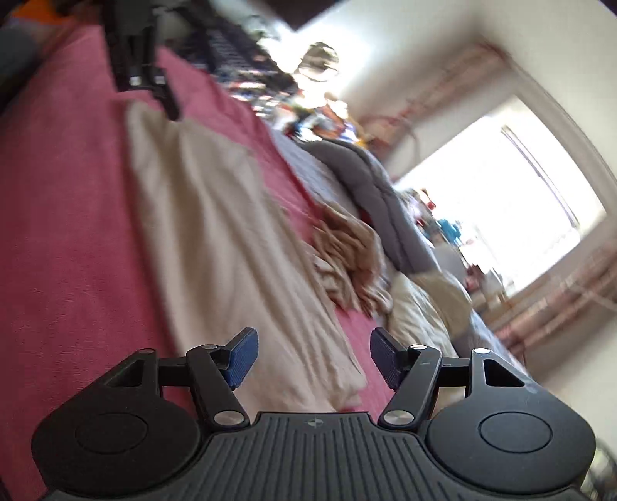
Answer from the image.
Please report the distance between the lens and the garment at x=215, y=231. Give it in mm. 266
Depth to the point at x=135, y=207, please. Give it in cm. 20
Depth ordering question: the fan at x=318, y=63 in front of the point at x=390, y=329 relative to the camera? No
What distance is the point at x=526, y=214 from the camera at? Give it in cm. 255
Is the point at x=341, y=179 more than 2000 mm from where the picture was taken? No
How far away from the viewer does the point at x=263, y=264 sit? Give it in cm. 30
